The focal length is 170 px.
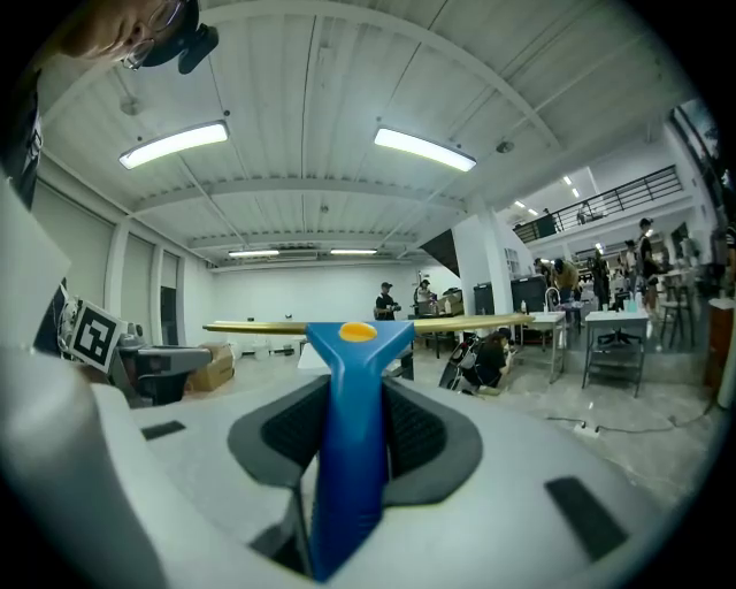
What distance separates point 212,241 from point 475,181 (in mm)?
5078

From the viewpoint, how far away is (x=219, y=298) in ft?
13.930

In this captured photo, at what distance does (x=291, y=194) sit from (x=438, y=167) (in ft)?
6.971

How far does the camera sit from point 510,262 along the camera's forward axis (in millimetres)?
3506

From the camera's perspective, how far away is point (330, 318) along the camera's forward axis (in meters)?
4.995

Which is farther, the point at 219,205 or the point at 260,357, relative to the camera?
the point at 260,357

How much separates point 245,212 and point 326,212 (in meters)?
1.404

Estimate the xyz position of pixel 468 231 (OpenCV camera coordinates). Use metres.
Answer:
(2.367, -1.339, 3.264)

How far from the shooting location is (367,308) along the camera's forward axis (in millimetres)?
5245

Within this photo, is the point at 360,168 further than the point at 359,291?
No

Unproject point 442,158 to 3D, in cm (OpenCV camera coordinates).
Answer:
(86.0, -140.1, 142.1)

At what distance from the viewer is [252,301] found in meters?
4.526

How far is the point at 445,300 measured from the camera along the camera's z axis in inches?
135.06

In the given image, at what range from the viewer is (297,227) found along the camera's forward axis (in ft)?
10.922

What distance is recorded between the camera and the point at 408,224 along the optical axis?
3.650m

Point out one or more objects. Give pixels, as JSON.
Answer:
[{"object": "blue squeegee handle", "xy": [352, 437]}, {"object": "bar", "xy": [369, 324]}]

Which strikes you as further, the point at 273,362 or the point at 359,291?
the point at 359,291

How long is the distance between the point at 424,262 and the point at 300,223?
13.236 feet
